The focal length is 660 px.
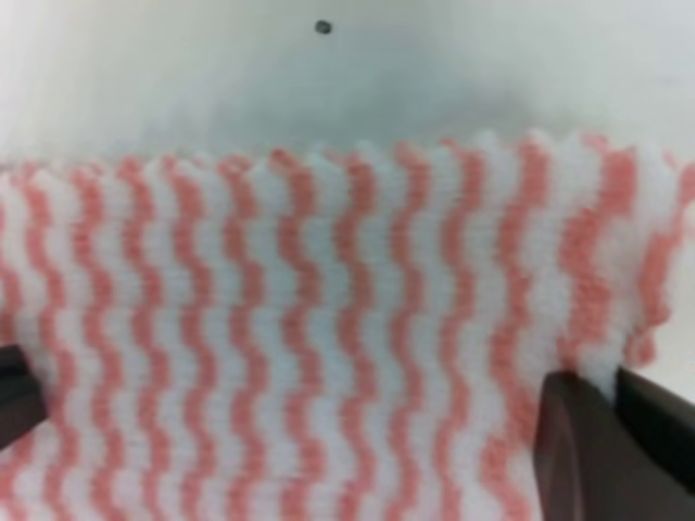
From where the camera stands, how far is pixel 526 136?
0.474 feet

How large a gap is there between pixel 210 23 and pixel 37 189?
60 mm

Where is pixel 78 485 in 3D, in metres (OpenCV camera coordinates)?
(-0.067, 0.054, 0.175)

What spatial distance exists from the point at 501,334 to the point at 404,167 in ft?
0.138

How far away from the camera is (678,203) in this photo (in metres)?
0.133

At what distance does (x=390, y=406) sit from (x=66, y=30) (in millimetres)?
125

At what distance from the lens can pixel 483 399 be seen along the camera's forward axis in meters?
0.145

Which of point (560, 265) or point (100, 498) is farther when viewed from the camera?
point (100, 498)

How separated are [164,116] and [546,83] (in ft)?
0.302

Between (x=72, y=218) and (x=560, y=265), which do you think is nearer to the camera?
(x=560, y=265)

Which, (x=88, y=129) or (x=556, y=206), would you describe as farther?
(x=88, y=129)

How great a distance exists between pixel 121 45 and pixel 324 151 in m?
0.060

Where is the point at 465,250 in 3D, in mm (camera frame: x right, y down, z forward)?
(28, -6, 144)

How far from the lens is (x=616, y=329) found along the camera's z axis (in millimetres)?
132

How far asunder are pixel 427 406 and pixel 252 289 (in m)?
0.049

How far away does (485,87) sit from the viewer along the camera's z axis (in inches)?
5.84

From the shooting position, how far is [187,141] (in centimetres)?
16.7

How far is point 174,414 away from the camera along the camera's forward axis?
0.166m

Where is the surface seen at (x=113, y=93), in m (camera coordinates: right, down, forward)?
(-0.057, -0.048, 0.171)

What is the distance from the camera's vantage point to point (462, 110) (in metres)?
0.150

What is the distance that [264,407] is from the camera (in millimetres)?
160
